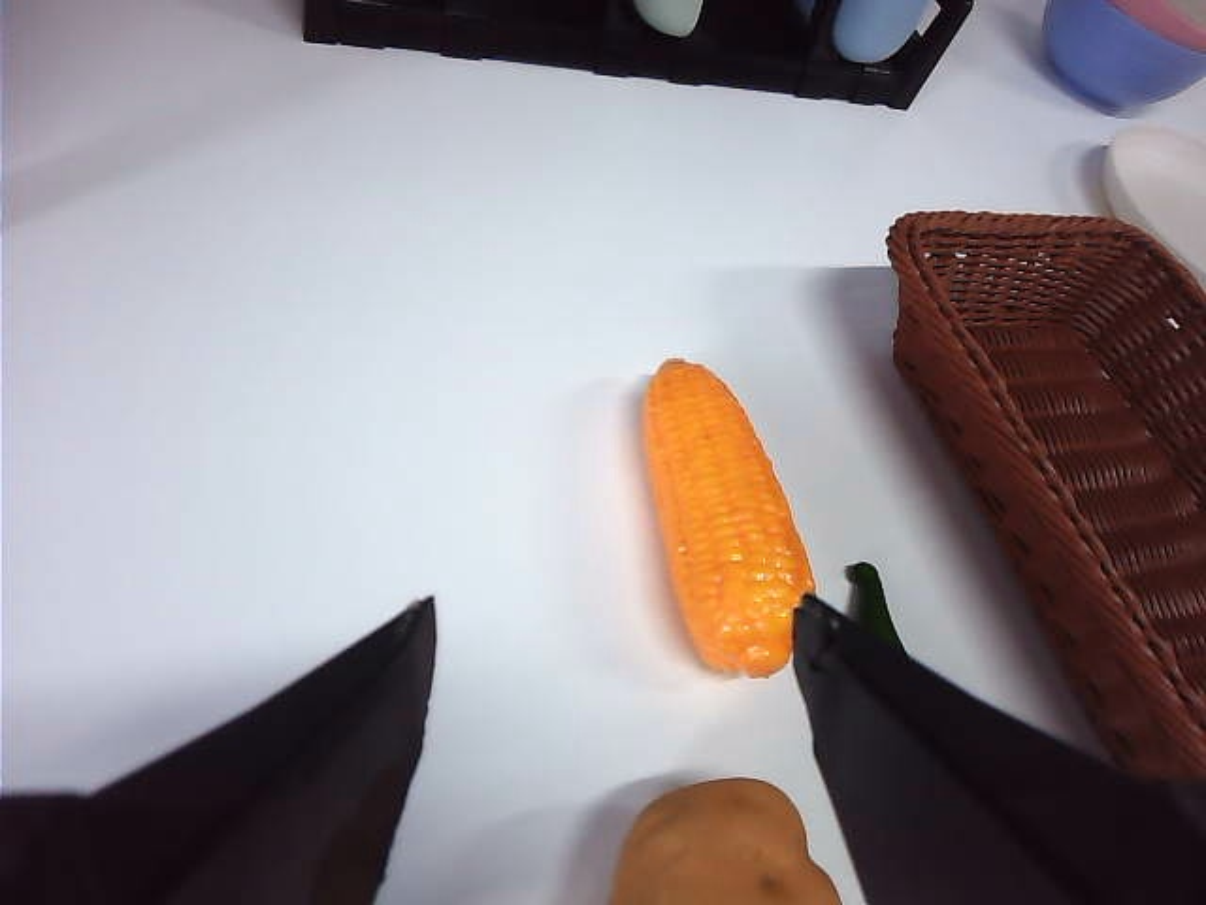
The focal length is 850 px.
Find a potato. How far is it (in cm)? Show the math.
Location: (726, 851)
Edge pixels: (624, 841), (807, 841)
Size in pixels = 807 - 624 = 183 px
True size ≈ 5.4 cm
Distance = focal length × true size / size in pixels = 850 × 5.4 / 183 = 25.1 cm
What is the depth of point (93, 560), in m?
0.276
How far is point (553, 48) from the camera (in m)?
0.491
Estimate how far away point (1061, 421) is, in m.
0.435
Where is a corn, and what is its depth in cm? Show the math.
Location: (726, 511)
Edge pixels: (656, 533), (787, 500)
Size in pixels = √((787 - 656)² + (533 - 500)²) = 135 px
True size ≈ 5.1 cm
Distance = focal length × true size / size in pixels = 850 × 5.1 / 135 = 32.1 cm
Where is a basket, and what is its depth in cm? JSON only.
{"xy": [1076, 436], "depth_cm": 43.0}
